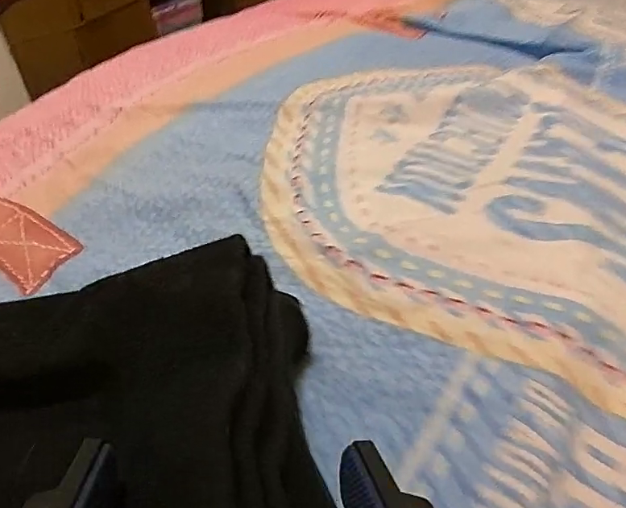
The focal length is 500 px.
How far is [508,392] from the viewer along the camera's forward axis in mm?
164

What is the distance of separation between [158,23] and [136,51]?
143.8 cm

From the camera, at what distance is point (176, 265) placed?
16.8 centimetres

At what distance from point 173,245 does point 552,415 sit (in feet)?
0.63

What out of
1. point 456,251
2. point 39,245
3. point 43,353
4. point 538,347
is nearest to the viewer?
point 43,353

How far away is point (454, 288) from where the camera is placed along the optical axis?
0.21 meters

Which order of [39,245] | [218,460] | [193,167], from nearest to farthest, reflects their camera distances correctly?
[218,460], [39,245], [193,167]

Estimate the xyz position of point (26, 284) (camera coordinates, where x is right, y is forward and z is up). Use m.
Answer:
(-0.154, 0.236, -0.013)

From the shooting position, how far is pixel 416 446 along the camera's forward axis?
0.499 ft

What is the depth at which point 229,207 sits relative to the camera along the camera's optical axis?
267 mm

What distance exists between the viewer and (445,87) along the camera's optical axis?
0.37 m

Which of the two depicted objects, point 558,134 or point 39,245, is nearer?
point 39,245

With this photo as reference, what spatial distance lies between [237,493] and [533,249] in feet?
0.58

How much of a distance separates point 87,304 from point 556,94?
369 mm

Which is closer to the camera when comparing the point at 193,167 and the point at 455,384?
the point at 455,384

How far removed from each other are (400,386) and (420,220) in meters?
0.10

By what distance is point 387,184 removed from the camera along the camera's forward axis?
27.1cm

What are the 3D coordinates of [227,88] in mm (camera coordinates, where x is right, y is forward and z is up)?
(-64, 377, 133)

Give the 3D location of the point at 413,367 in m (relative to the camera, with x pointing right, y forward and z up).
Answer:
(0.038, 0.177, -0.041)

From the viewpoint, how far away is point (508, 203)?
0.813 feet

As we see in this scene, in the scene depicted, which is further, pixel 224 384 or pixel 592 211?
pixel 592 211

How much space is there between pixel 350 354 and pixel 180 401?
0.07 m

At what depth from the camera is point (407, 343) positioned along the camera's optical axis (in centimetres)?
18.7
